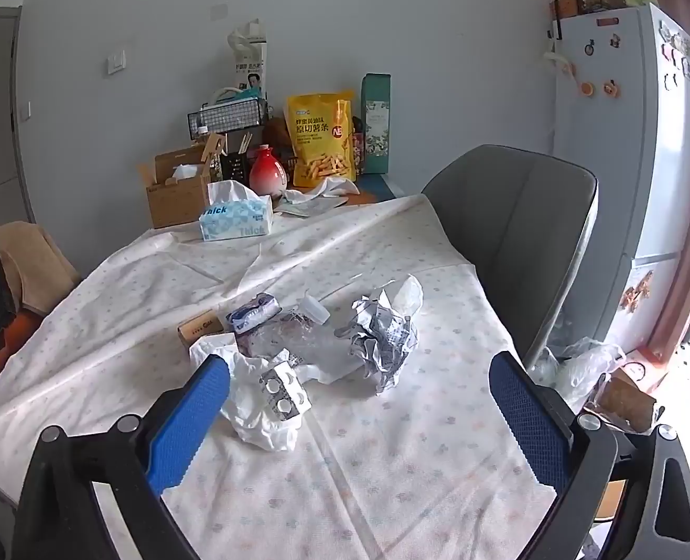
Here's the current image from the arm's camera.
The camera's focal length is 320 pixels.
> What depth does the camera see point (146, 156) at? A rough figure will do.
roughly 107 centimeters
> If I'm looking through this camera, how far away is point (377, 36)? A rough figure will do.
roughly 91 centimeters
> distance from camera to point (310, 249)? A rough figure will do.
roughly 52 centimeters
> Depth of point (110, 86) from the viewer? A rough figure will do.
roughly 90 centimeters
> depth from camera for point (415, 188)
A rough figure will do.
roughly 119 centimeters
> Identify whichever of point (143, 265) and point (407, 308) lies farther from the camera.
point (143, 265)
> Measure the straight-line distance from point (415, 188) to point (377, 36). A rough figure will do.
roughly 61 centimeters
